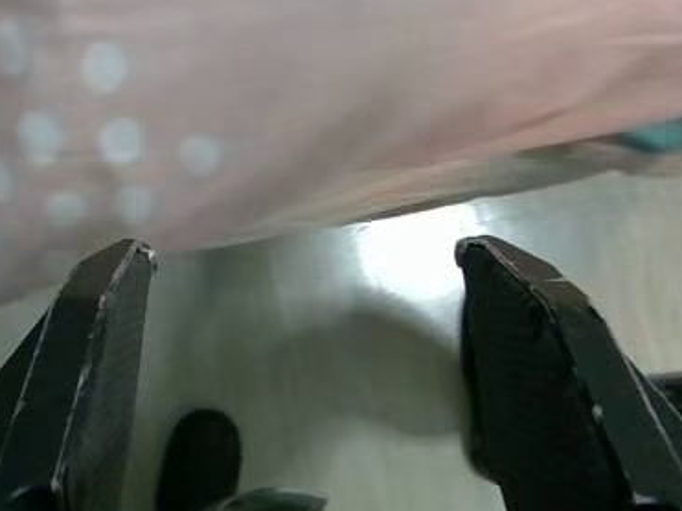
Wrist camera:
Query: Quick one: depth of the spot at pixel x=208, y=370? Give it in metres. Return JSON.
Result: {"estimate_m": 0.695}
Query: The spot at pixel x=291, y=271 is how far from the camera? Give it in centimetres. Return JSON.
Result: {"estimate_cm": 70.7}
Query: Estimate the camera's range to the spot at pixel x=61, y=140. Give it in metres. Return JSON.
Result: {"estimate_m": 0.225}
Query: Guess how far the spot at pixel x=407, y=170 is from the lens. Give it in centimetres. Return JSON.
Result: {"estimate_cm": 30.5}
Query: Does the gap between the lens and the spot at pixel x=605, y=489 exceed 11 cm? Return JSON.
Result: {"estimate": false}
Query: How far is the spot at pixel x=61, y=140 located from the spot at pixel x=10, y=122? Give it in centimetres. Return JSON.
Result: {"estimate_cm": 1.6}
